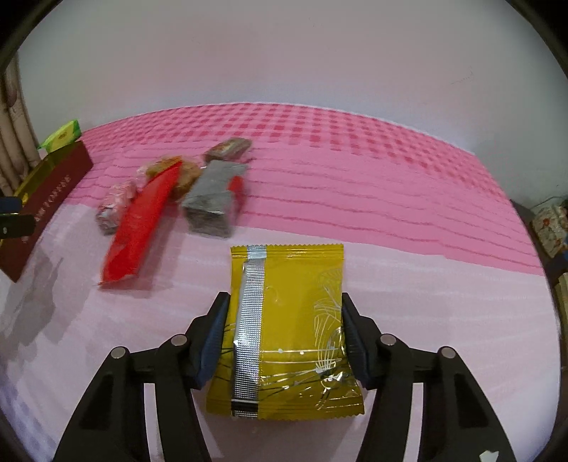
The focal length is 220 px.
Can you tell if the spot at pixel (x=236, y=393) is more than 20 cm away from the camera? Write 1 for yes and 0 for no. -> 0
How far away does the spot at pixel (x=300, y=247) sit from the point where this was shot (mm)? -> 127 mm
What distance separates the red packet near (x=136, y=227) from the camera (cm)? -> 11.9 cm
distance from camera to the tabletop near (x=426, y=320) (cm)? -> 11.5 cm
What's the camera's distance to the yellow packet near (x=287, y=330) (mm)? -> 94 mm
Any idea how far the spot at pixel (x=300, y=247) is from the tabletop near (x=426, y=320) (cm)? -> 9.7 cm
